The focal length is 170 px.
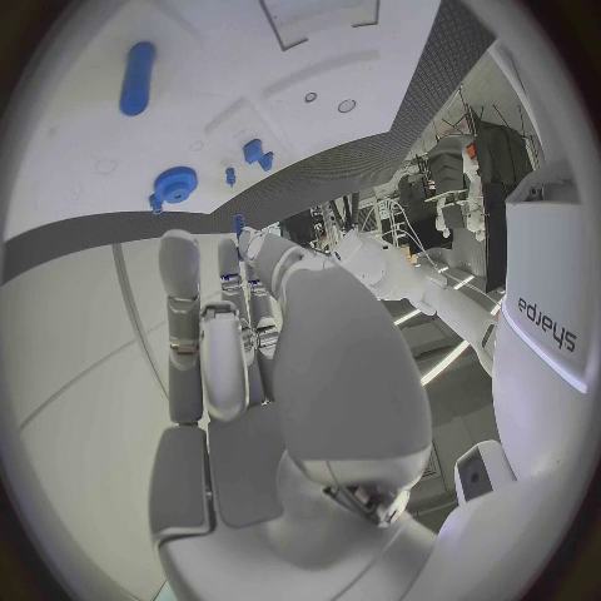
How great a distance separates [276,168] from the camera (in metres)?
0.260

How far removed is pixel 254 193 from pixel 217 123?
22.3 cm

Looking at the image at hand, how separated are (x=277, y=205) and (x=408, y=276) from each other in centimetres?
40.6

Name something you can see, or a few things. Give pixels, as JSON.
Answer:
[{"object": "peg", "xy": [238, 226]}]

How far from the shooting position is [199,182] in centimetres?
21.1

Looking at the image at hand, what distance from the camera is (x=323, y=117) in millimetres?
159

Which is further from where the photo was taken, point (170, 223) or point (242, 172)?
point (170, 223)

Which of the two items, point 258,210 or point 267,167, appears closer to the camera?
point 267,167

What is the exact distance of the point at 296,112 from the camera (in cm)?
14.2

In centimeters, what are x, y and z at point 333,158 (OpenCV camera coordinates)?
(7.5, -22.3, 28.3)

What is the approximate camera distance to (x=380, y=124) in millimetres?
186

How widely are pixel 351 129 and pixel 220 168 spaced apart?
7.75 inches

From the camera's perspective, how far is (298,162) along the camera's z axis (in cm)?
26.9

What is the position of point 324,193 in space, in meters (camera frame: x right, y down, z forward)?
(0.095, -0.274, 0.498)

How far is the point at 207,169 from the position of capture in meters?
0.192

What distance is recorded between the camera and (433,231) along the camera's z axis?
2037 mm

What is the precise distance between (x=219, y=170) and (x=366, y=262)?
0.911ft

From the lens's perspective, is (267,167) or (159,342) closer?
(267,167)
